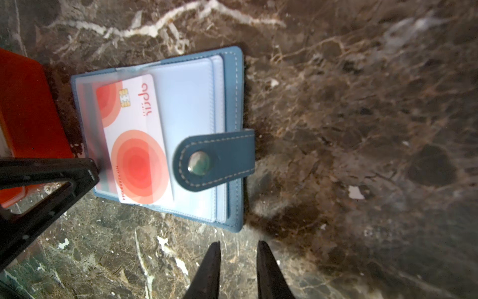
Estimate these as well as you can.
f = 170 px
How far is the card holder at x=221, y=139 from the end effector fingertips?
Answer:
Close to 2.4 inches.
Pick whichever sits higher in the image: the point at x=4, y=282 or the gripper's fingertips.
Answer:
In the image, the gripper's fingertips appear higher than the point at x=4, y=282.
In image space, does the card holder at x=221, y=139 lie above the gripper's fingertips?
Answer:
Yes.
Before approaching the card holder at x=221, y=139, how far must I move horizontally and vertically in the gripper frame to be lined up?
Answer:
The gripper should go 0.2 inches to the left and 2.4 inches up.
